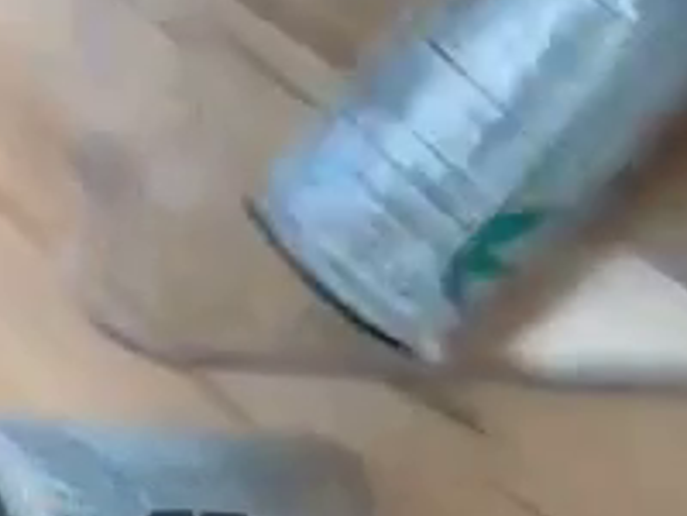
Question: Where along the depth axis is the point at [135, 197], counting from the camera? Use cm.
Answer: I'd say 33.9 centimetres.

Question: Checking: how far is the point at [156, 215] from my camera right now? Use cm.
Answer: Maybe 33.6 centimetres.

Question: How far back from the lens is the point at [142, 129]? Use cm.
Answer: The camera is 34.2 centimetres from the point at [142, 129].

